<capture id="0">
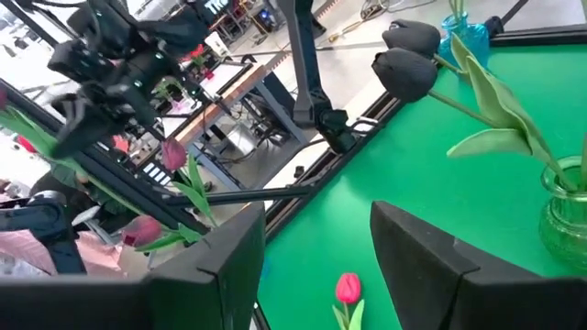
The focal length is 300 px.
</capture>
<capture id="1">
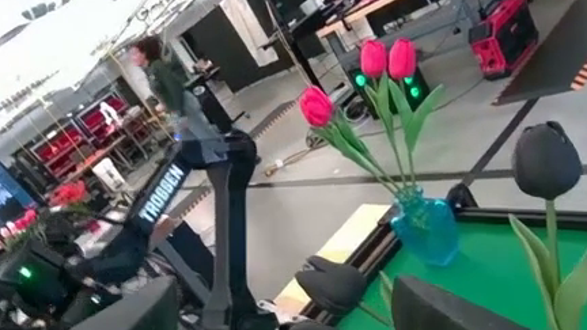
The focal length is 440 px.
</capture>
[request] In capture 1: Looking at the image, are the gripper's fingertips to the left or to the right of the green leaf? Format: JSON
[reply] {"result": "left"}
